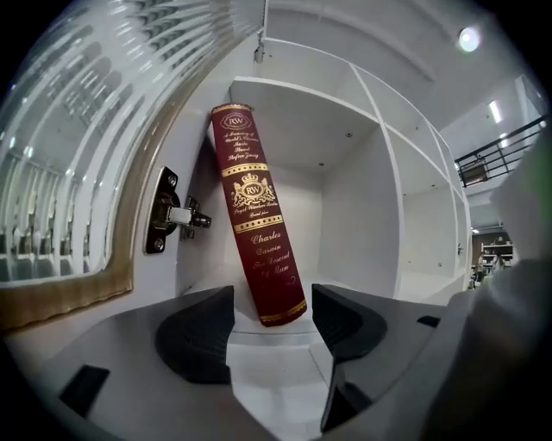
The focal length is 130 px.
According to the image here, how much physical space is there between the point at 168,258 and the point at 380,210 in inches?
11.15

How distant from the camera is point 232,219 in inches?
4.10

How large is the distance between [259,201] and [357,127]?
25.7cm

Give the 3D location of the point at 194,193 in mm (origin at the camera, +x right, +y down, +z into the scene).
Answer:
(-93, -33, 133)

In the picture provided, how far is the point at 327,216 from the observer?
353mm

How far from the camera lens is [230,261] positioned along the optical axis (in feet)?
1.105

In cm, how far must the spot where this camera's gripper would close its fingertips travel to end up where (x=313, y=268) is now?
29.1

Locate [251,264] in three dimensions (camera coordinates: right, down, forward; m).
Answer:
(-0.020, 0.034, 0.100)

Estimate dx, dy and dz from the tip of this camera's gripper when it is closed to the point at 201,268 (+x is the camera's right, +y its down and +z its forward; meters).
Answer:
(-0.119, 0.016, 0.062)

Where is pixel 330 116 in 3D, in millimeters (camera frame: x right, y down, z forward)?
(100, -192, 189)

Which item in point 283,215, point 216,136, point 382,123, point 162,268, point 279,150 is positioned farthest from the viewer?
point 283,215

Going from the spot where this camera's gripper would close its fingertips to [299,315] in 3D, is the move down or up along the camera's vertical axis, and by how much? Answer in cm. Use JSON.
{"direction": "down", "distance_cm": 3.1}

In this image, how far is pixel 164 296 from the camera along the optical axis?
0.265 ft

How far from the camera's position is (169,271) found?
9.1 cm

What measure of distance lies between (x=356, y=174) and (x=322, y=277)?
10.07 inches

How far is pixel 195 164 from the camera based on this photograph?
114mm

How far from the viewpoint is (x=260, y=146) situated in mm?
117

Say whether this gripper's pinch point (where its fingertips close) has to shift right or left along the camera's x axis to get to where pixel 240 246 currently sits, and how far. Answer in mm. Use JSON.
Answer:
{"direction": "left", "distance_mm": 37}

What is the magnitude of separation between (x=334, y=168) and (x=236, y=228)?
0.344 m

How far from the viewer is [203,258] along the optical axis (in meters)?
0.179

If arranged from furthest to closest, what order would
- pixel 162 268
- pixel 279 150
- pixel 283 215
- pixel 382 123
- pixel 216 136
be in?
pixel 283 215 > pixel 279 150 > pixel 382 123 > pixel 216 136 > pixel 162 268

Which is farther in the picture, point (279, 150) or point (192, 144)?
point (279, 150)

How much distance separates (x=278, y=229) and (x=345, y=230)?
22.2cm

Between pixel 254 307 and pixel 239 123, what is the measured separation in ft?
0.633

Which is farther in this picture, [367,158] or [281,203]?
[281,203]

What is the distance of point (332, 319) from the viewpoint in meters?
0.060

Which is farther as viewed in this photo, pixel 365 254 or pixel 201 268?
pixel 365 254
